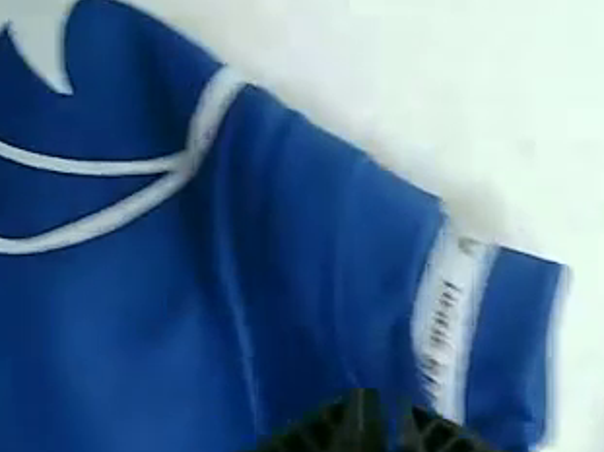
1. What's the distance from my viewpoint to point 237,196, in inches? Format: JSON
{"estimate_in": 7.4}
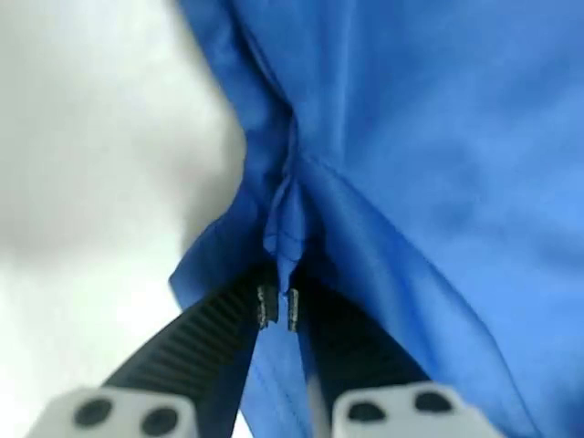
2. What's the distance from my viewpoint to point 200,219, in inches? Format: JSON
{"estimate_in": 4.6}
